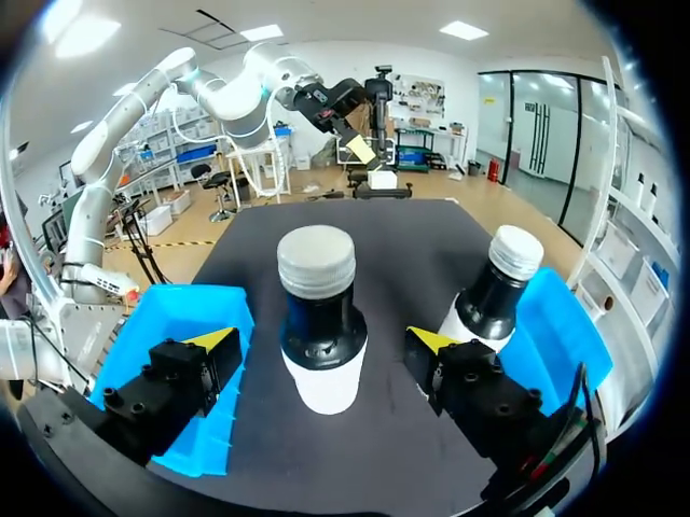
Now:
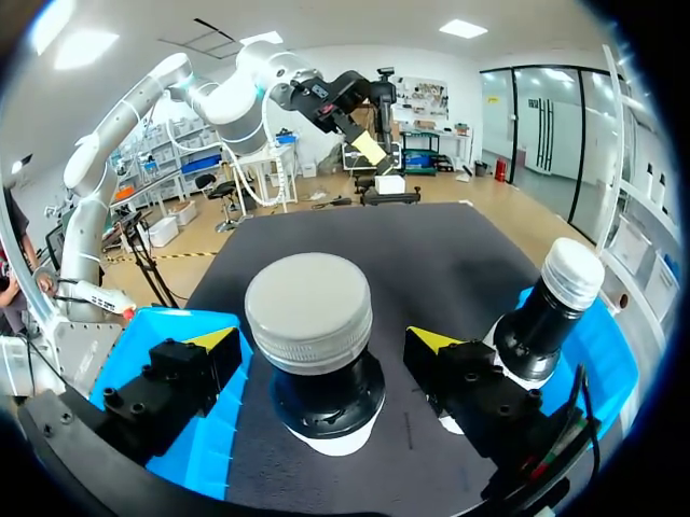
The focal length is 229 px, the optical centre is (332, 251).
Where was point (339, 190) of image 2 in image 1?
[332, 183]
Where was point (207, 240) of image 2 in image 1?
[201, 229]
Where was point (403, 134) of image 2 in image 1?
[398, 130]
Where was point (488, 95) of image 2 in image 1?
[485, 96]
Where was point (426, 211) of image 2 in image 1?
[414, 206]
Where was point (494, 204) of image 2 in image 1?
[484, 203]
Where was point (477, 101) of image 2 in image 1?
[473, 102]
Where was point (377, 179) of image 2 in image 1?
[370, 174]
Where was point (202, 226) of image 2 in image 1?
[196, 215]
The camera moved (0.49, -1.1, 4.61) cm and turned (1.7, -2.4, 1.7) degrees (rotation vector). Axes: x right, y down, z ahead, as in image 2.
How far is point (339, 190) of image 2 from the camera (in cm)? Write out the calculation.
Match in image 1: (332, 183)
Lens distortion: small
With the camera's turn undone = (332, 183) rotated by (-1.7, 2.4, -1.7) degrees = (340, 190)
Shift in x = 340 - 339 = 1 px, too small to triangulate
Depth by eye ≈ 304.1 cm
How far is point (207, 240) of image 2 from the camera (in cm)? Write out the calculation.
Match in image 1: (201, 229)
Lens distortion: too large to triangulate
Depth by eye ≈ 214.1 cm
